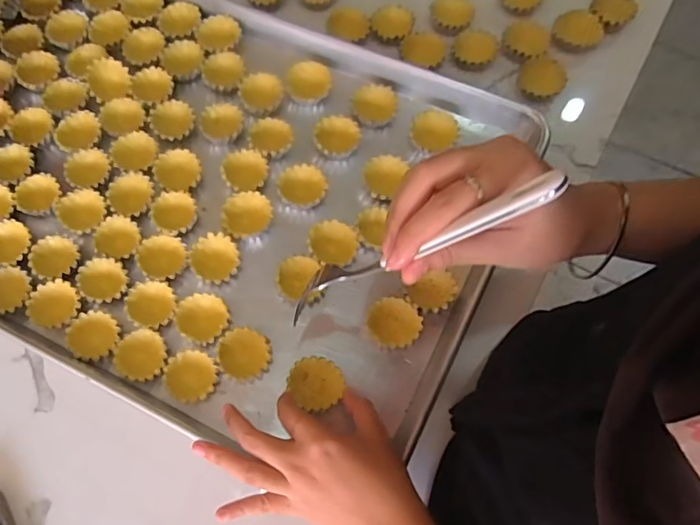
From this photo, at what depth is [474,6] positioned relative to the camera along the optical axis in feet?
1.978

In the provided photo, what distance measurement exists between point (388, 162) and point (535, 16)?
0.228m

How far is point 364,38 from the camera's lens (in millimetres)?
572

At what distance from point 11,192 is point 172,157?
15.4 centimetres

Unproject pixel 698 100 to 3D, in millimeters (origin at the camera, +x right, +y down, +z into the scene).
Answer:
(912, -414, 1644)

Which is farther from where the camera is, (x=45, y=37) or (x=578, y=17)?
(x=578, y=17)

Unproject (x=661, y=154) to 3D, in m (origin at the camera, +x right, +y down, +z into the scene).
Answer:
(0.742, -0.246, 1.466)

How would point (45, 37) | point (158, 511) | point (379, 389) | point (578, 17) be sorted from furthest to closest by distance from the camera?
point (578, 17)
point (45, 37)
point (379, 389)
point (158, 511)

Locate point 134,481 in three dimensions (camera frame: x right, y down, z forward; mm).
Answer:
(-175, 178, 372)

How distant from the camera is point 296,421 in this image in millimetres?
349

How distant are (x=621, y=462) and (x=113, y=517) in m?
0.352

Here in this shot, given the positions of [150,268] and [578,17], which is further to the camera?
[578,17]

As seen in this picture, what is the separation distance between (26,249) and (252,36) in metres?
0.314

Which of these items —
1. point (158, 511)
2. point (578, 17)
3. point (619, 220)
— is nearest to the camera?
point (619, 220)

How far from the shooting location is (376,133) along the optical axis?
528 millimetres

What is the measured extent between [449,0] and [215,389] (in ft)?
1.512

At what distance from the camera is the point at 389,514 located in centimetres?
32.1

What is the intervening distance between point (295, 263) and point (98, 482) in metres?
0.247

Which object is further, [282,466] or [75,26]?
[75,26]

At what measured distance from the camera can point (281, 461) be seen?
333 mm

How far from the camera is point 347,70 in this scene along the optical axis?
551 millimetres

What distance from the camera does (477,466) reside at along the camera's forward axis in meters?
0.332

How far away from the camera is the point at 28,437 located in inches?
14.69
